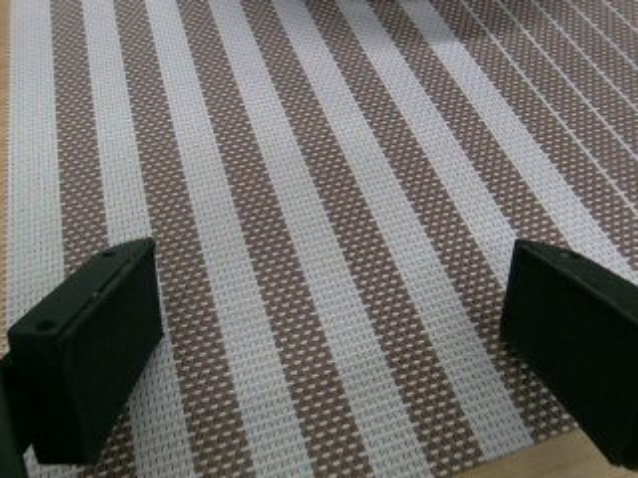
Farther one, the woven mat @ (319, 200) or the spot at pixel (463, 401)?
the woven mat @ (319, 200)
Nearer to camera: the spot at pixel (613, 305), or the spot at pixel (272, 379)?
the spot at pixel (613, 305)
how far between the spot at pixel (306, 180) and the spot at pixel (244, 94)
I need it in inches.
1.5 inches
Give me the range from the camera to the spot at pixel (333, 301). I need it in inches.
4.1 inches
Compute the norm of the vector from the spot at pixel (513, 339) to the woven mat @ (319, 200). I need it in inches.
2.2 inches
